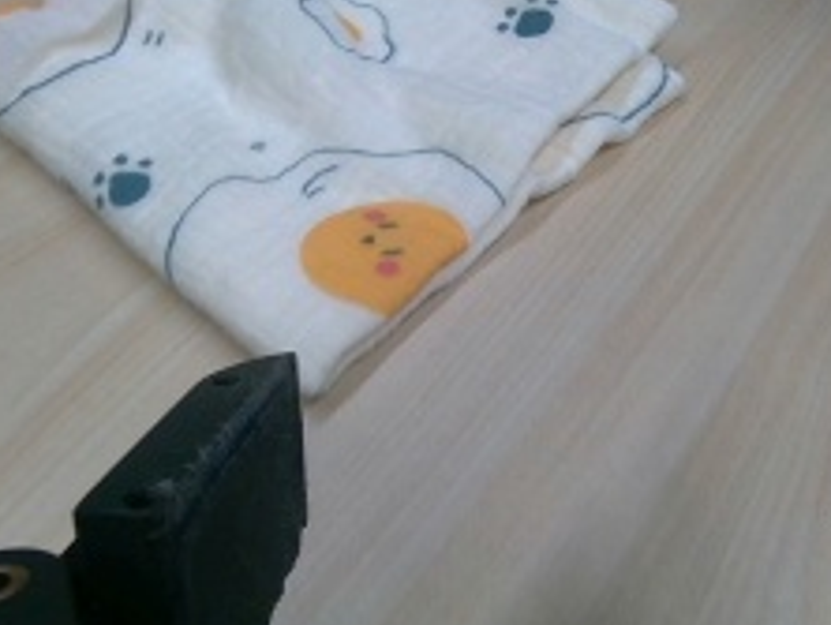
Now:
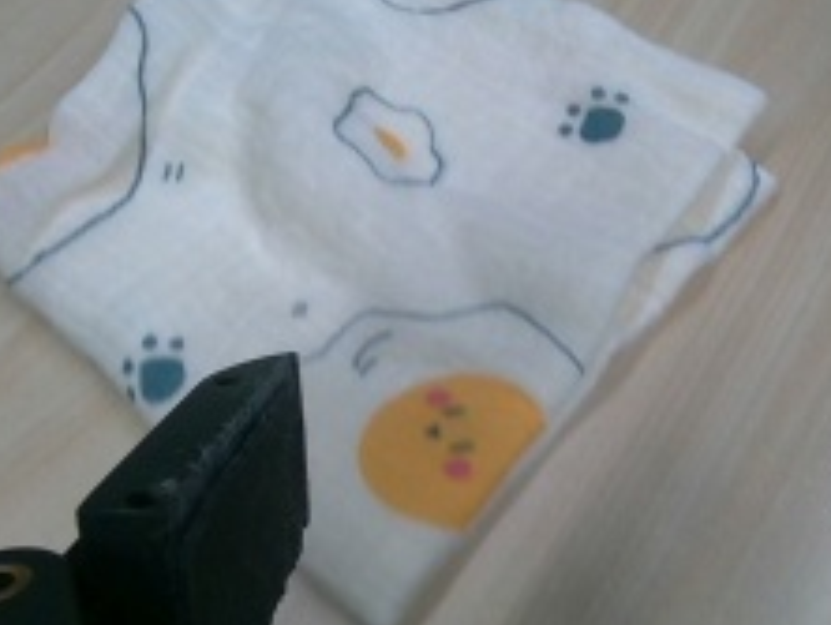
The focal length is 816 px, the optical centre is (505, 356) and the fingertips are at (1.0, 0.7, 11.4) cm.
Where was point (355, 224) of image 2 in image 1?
[312, 78]
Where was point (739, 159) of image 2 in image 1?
[652, 61]
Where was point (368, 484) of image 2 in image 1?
[306, 271]
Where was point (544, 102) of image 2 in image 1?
[486, 5]
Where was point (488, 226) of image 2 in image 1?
[429, 88]
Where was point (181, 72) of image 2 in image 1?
out of view
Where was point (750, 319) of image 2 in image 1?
[655, 185]
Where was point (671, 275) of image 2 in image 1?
[588, 140]
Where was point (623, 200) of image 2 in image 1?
[549, 77]
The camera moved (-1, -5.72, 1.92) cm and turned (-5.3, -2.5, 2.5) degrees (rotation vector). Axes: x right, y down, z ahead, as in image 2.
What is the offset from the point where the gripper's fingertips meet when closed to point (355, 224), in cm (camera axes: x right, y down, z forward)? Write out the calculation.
Match in image 1: (312, 78)
Lens distortion: small
Without the rotation = (312, 78) rotated by (5.3, 2.5, -2.5) degrees = (329, 2)
Disparity in y = 2 - 224 = -222 px
Pixels from centre = 2 - 356 = -354 px
Depth = (focal length · move down - pixels from centre · move ahead) / disparity = (816 · (-5.72) - (-354) · 1.92) / (-222) = (-4667.52 - (-679.68)) / (-222) = -3987.84 / (-222) = 18.0 cm
Right of the camera = (x - centre x) · depth / focal length = (355 - 505) · 18.0 / 816 = -3.3 cm
Down from the camera = (y - centre y) · depth / focal length = (224 - 356) · 18.0 / 816 = -2.9 cm
Offset = (right, down, depth) - fingertips = (-3.3, -2.9, 18.0) - (1.0, 0.7, 11.4) = (-4.3, -3.6, 6.6) cm
Would the fingertips close on that exact spot? no
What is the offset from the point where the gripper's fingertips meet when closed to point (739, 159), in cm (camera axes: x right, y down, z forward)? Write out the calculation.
Match in image 1: (652, 61)
Lens distortion: small
Without the rotation = (652, 61) rotated by (5.3, 2.5, -2.5) degrees = (680, -38)
Disparity in y = -38 - 159 = -197 px
Pixels from centre = -38 - 356 = -394 px
Depth = (focal length · move down - pixels from centre · move ahead) / disparity = (816 · (-5.72) - (-394) · 1.92) / (-197) = (-4667.52 - (-756.48)) / (-197) = -3911.04 / (-197) = 19.9 cm
Right of the camera = (x - centre x) · depth / focal length = (739 - 505) · 19.9 / 816 = 5.7 cm
Down from the camera = (y - centre y) · depth / focal length = (159 - 356) · 19.9 / 816 = -4.8 cm
Offset = (right, down, depth) - fingertips = (5.7, -4.8, 19.9) - (1.0, 0.7, 11.4) = (4.7, -5.5, 8.5) cm
Would the fingertips close on that exact spot? no
